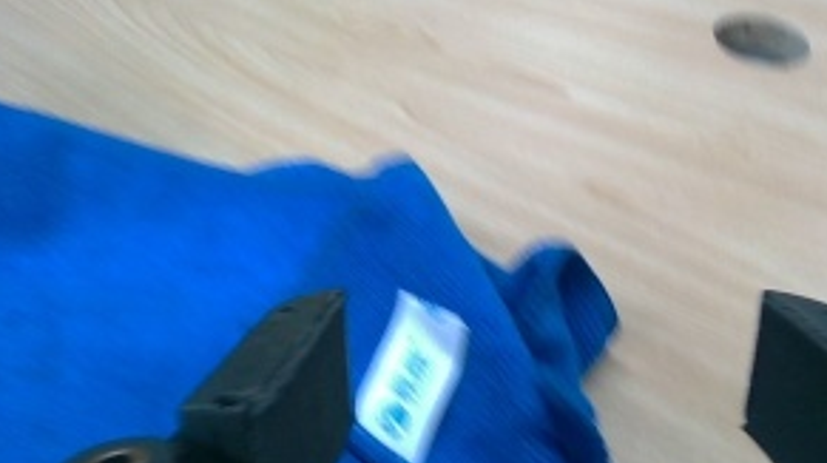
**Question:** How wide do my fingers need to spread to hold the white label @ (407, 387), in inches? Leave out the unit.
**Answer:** 1.0

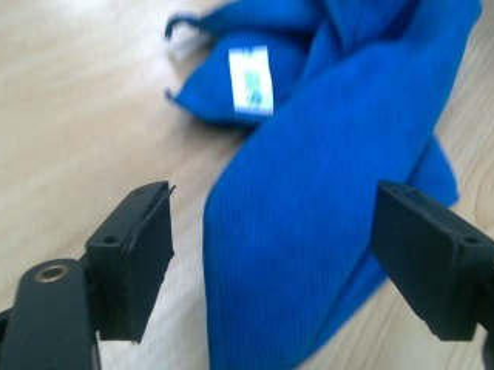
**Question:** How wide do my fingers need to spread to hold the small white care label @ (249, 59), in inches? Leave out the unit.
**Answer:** 0.8

